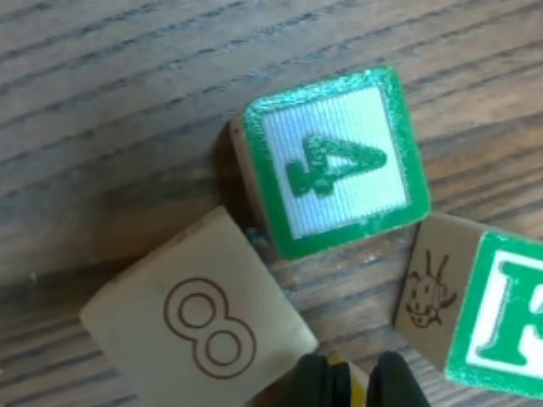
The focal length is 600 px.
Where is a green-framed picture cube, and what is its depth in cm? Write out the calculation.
Position in the image: (323, 138)
Endpoints: (309, 84), (351, 240)
Apparent size = √((351 − 309)² + (240 − 84)²) = 162 px
Physical size ≈ 2.9 cm
Depth = focal length × physical size / apparent size = 600 × 2.9 / 162 = 10.7 cm
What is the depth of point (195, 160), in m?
0.130
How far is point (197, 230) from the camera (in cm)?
10.3
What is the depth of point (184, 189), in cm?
13.0
